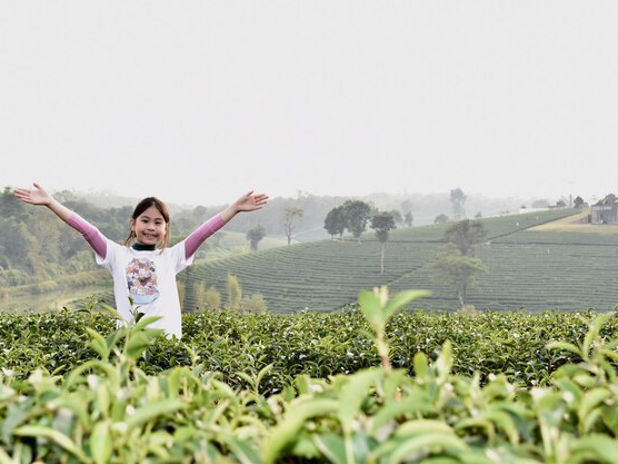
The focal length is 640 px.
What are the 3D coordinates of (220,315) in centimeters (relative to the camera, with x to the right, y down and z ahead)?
(-84, 80, 614)

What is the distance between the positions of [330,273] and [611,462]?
78.0 m

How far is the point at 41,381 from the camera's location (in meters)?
1.39

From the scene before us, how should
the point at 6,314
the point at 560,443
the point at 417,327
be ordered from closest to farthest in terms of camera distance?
the point at 560,443 < the point at 417,327 < the point at 6,314

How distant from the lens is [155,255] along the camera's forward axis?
14.1ft

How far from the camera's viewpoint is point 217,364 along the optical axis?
11.2ft

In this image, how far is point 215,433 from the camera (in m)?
1.18

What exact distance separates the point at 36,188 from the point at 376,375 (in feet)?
11.7

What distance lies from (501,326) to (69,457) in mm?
5135

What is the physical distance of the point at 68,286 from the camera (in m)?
77.4

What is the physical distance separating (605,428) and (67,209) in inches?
145

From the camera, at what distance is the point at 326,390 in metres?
1.43

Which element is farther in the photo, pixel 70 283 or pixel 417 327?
pixel 70 283

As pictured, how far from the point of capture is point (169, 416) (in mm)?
1227

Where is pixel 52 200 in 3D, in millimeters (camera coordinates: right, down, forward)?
(-1654, -201, 4152)

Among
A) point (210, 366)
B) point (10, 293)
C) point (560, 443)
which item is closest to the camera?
point (560, 443)

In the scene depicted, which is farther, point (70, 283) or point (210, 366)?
point (70, 283)

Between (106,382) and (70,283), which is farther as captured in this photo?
(70,283)

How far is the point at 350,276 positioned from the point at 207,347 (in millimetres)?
74721

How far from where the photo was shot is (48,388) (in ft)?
4.31

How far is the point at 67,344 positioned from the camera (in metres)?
4.24

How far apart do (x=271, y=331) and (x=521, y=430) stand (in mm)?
4203

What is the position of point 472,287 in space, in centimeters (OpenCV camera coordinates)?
(1913, 649, 7529)
